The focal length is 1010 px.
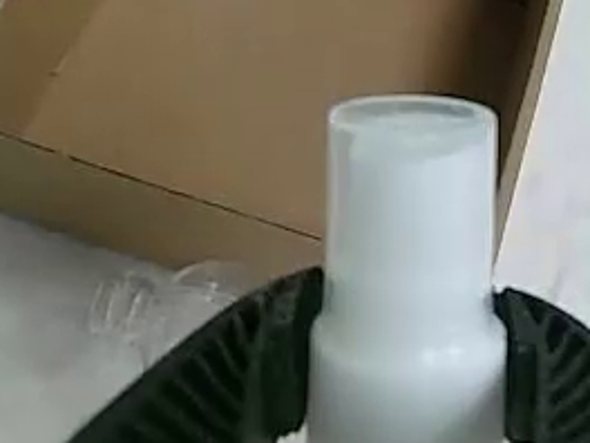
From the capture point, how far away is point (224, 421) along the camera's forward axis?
10.7 cm

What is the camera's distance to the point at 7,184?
29.6cm

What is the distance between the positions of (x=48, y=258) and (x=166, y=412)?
212mm

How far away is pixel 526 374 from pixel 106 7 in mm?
266

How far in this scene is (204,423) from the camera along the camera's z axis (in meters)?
0.11

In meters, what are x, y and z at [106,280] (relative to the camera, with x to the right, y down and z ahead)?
(-0.054, 0.017, 0.308)

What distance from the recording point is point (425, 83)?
13.73 inches

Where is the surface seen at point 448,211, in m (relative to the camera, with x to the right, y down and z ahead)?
(0.018, -0.001, 0.116)

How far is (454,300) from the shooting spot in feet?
0.39

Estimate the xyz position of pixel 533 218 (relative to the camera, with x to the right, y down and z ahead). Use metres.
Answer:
(0.078, -0.001, 0.330)

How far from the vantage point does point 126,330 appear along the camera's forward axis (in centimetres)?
30.1

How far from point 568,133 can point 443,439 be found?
0.25 m

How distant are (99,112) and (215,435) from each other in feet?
0.79

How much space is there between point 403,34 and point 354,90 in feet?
0.10

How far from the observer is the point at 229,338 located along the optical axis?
12.1 cm

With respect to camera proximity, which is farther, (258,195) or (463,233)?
(258,195)

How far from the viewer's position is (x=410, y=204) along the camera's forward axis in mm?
115

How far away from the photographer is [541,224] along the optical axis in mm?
329

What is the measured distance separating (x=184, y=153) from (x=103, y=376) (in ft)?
0.24

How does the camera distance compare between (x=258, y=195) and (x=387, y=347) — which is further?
(x=258, y=195)

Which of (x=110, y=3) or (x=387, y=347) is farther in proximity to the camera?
(x=110, y=3)
